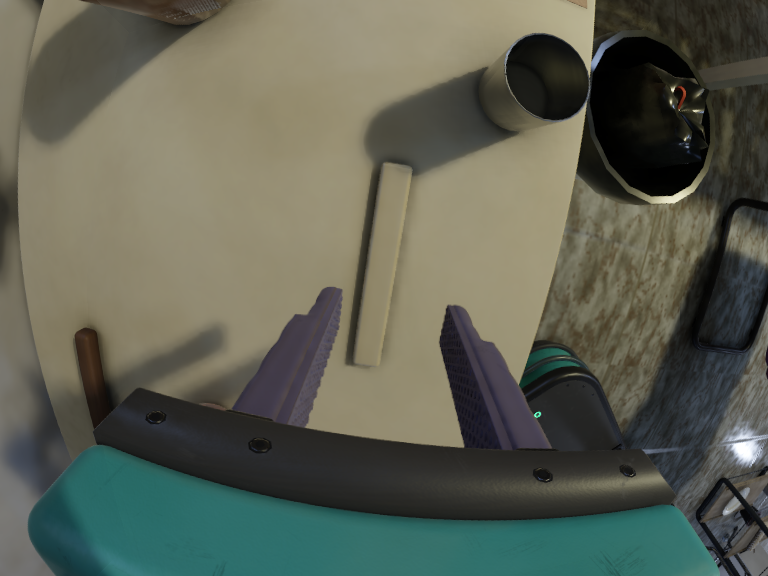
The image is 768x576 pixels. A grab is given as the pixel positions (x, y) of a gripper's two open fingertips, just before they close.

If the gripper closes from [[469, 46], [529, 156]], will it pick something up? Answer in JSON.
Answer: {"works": true}

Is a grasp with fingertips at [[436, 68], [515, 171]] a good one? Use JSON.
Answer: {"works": false, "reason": "slips"}

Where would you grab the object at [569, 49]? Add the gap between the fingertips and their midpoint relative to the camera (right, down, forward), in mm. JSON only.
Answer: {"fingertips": [[497, 37], [561, 137]], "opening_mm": 78, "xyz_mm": [95, -131, 208]}

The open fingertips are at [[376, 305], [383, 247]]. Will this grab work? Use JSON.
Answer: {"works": false, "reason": "too_narrow"}

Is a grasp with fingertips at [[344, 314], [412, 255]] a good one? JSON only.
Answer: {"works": false, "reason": "slips"}

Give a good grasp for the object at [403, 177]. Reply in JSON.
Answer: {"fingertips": [[349, 265], [409, 274]]}

